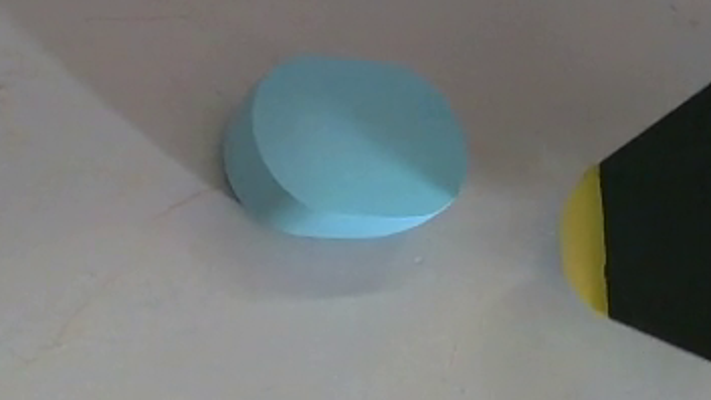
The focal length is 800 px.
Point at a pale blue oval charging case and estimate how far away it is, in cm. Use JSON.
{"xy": [342, 150], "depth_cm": 18.1}
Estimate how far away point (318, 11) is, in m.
0.219
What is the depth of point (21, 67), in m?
0.175
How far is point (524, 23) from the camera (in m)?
0.260
